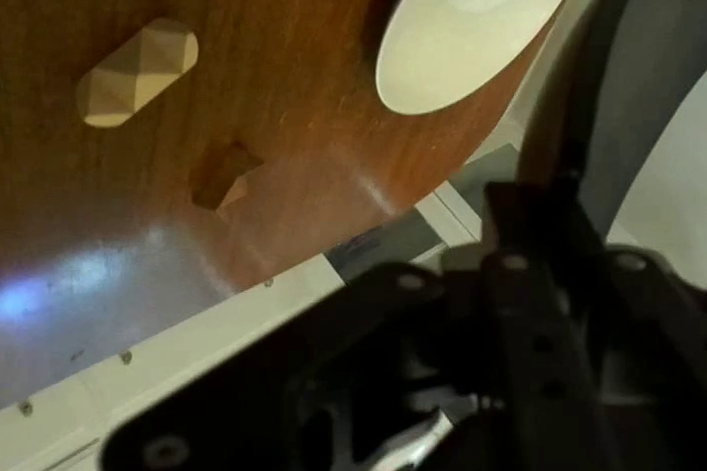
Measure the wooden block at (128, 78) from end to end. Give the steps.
Real size ≈ 7.4 cm
Opposite edges: (81, 116), (189, 30)
Apparent size = √((189 - 81)² + (116 - 30)²) = 138 px
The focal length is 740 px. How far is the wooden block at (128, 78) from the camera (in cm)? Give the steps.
Depth = focal length · real size / apparent size = 740 · 7.4 / 138 = 39.7 cm
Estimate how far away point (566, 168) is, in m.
0.157
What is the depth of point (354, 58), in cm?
56.5
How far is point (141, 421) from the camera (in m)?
0.089
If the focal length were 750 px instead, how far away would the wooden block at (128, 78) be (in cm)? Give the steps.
Depth = focal length · real size / apparent size = 750 · 7.4 / 138 = 40.2 cm
